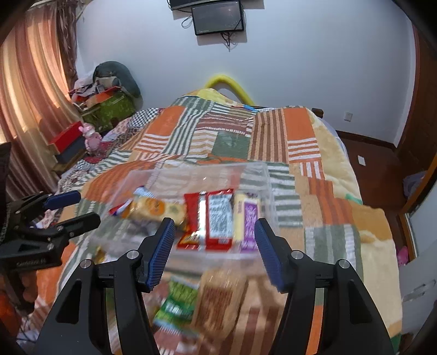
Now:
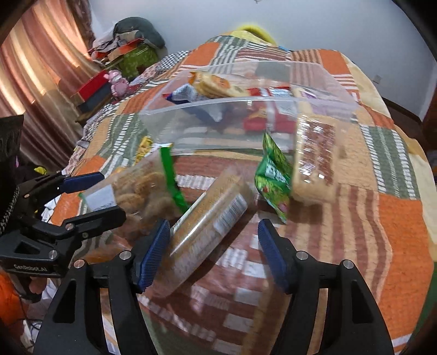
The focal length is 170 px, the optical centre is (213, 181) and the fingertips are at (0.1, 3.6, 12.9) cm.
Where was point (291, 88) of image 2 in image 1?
[234, 193]
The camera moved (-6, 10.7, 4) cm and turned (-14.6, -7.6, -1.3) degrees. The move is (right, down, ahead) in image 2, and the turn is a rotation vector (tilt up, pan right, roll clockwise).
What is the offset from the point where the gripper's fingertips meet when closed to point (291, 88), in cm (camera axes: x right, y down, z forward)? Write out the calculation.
In image 1: (234, 193)
Lens distortion: too large to triangulate
Depth ≈ 23.6 cm
Right of the camera ≈ 13.3 cm
Down from the camera ≈ -15.9 cm
From the fingertips = (right, down, depth) - fingertips = (13.3, -15.9, 23.6) - (0.1, 3.6, 12.9) = (13.2, -19.5, 10.7) cm
Between the fingers? no
